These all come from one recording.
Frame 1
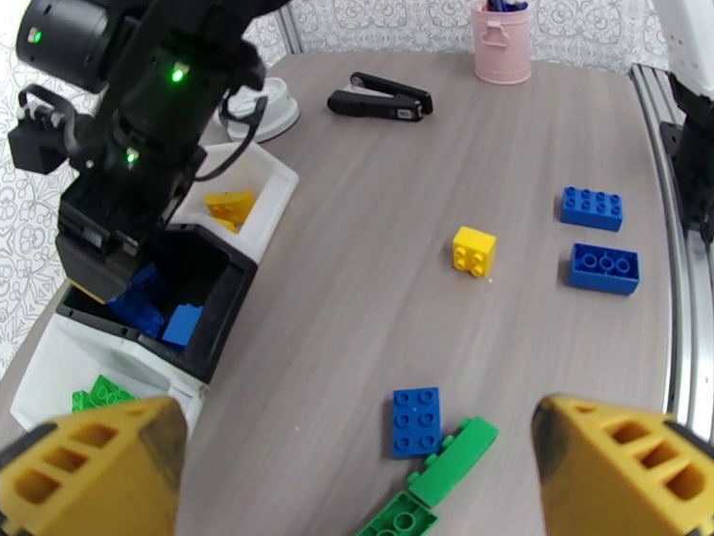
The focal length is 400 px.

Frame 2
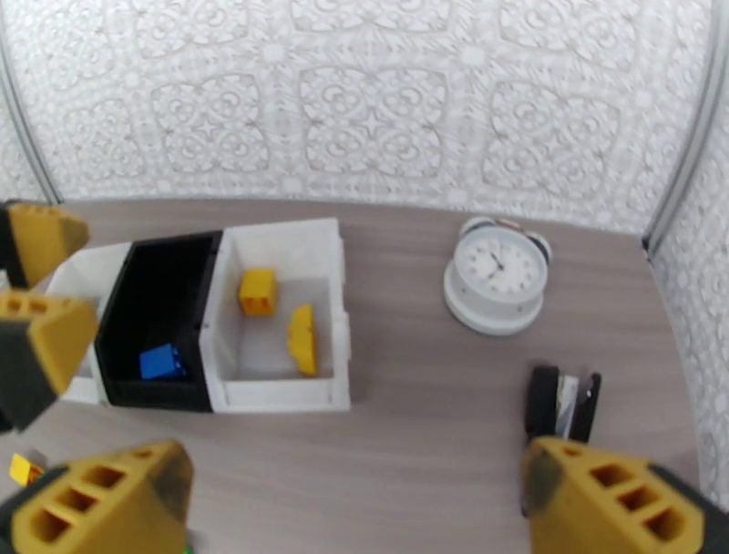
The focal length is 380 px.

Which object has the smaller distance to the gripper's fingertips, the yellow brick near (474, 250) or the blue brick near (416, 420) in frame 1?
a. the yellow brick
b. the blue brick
b
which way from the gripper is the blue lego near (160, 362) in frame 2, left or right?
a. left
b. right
a
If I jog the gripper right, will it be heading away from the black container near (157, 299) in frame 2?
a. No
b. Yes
b
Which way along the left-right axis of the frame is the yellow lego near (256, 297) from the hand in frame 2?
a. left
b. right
a
